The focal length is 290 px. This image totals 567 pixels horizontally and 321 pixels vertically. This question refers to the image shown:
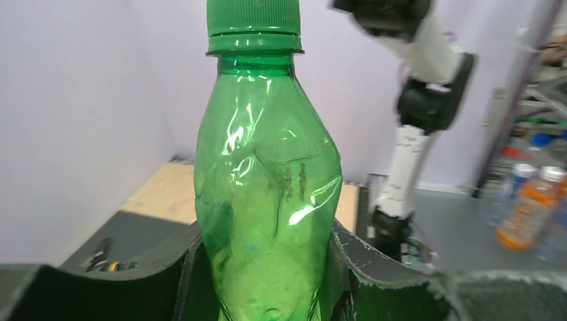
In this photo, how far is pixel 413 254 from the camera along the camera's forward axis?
2.208ft

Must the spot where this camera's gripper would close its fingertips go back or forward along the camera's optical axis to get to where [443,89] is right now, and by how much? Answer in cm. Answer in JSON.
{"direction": "forward", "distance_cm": 33.3}

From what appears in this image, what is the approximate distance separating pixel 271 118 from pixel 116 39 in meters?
0.89

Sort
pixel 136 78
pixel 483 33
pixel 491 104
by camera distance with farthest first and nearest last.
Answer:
pixel 136 78, pixel 491 104, pixel 483 33

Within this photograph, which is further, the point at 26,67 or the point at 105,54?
the point at 105,54

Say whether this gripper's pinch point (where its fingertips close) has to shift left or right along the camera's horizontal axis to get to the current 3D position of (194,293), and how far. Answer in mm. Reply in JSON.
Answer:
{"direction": "left", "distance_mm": 19}

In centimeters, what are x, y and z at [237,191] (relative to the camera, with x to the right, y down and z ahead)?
(-1.5, 0.9, 8.9)

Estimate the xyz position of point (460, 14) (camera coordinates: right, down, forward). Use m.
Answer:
(0.397, -0.337, 0.654)

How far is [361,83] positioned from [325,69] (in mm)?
105

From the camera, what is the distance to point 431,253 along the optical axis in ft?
2.25

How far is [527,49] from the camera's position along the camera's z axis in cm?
62.9

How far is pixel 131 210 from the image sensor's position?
2.819ft

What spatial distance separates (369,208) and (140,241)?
0.62 m

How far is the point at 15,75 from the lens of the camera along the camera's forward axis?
562 mm

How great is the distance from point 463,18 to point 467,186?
1.566ft

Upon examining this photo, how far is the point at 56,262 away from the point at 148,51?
63.1 centimetres

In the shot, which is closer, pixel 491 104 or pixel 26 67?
pixel 26 67

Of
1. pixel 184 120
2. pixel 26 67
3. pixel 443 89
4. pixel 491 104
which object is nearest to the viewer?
pixel 443 89

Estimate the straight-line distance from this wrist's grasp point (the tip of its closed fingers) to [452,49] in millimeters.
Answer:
441

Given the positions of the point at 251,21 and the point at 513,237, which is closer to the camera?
the point at 251,21

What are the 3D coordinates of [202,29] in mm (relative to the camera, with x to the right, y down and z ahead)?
(-239, -371, 808)

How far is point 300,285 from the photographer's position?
0.344 feet

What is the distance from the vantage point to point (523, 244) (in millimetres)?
664

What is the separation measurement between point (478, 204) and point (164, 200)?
0.93m

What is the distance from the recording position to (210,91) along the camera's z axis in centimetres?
91.8

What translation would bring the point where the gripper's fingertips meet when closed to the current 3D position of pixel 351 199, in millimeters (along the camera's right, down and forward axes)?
(202, 91, 726)

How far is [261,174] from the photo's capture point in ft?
0.29
